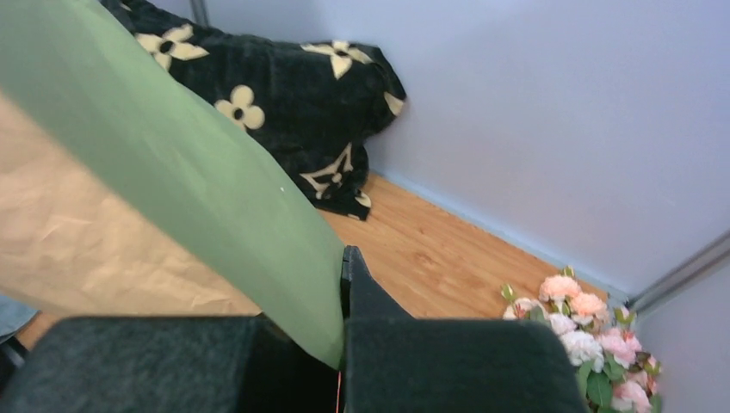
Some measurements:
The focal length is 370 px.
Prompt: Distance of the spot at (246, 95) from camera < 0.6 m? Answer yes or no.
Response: no

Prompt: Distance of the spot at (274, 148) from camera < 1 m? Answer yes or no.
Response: yes

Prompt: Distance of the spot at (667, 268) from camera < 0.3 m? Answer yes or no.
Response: no

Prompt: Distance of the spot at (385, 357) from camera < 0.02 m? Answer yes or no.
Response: no

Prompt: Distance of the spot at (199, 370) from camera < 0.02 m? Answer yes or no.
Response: no

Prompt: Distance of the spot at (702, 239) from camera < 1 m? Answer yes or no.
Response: yes

